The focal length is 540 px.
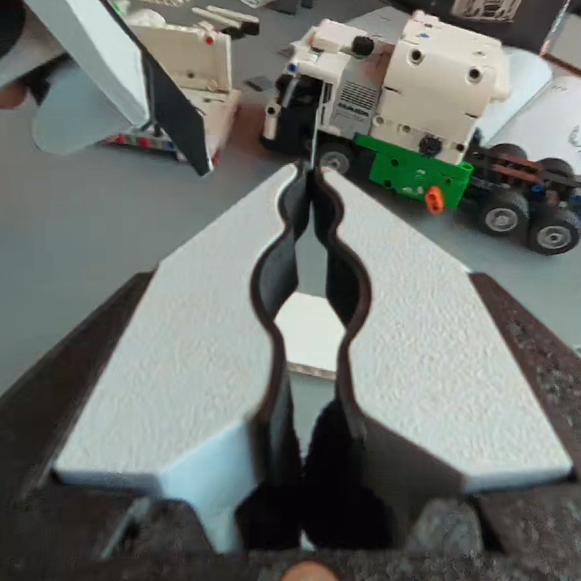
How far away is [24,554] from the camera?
0.062m

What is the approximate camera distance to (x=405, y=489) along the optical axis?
7.2cm

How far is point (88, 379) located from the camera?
80 millimetres

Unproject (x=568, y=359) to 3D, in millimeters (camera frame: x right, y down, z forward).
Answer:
(41, 9, 79)

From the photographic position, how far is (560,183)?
0.321m

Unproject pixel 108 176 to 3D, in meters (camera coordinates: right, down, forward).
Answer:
(-0.106, -0.070, 0.315)

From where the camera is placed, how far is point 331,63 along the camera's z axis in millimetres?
291

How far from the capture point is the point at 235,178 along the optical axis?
33.1 cm

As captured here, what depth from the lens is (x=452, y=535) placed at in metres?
0.060

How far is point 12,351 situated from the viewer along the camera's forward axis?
23.9 cm

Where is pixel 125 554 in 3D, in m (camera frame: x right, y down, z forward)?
(-0.017, 0.028, 0.063)

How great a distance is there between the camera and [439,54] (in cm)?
26.7
